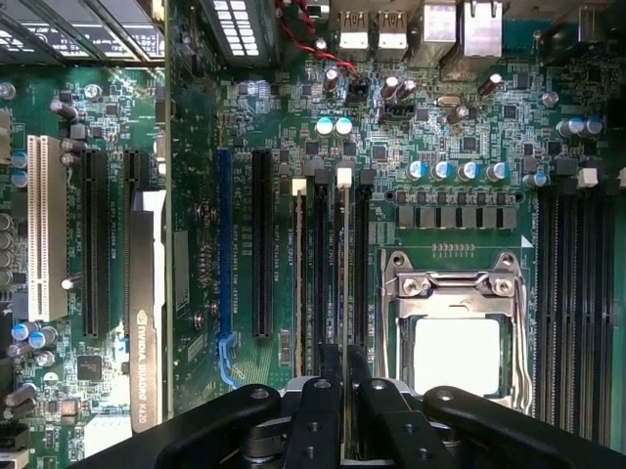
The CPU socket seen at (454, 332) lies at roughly 18.8 centimeters from the camera.
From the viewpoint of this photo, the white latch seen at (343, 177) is 17.3 centimeters away.
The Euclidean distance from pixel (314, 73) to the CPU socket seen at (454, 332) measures 14.5 centimeters.
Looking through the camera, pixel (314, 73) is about 19.1 centimeters away.
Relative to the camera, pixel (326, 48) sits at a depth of 18.2 centimeters.
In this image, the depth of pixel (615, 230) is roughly 19.5 centimeters.
